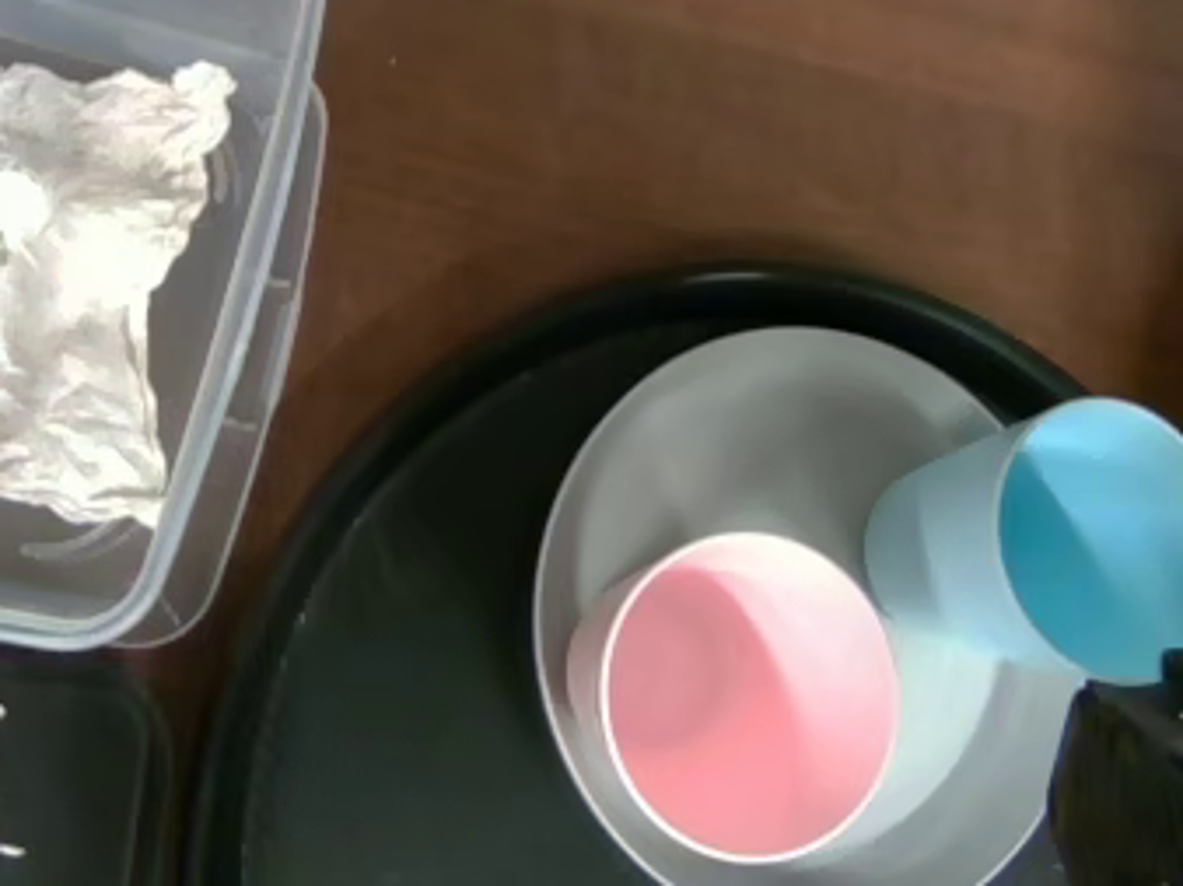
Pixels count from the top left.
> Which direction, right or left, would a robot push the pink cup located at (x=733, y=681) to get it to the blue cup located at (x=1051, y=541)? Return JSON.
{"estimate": "right"}
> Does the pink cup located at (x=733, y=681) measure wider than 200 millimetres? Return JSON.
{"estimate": false}
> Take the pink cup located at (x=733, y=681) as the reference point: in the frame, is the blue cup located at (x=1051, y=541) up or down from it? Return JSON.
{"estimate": "up"}
